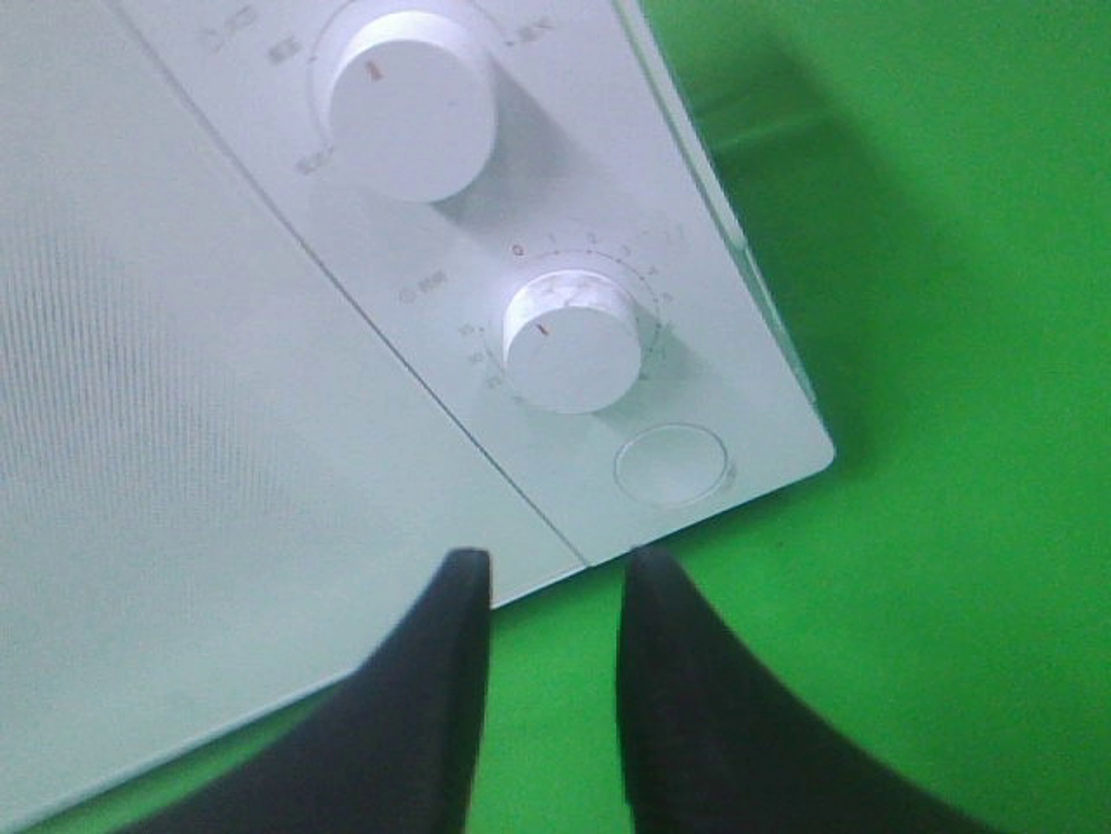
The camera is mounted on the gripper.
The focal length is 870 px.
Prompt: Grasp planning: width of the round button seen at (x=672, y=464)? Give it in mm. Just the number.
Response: 34

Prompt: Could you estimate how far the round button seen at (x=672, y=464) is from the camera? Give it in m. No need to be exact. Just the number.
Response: 0.26

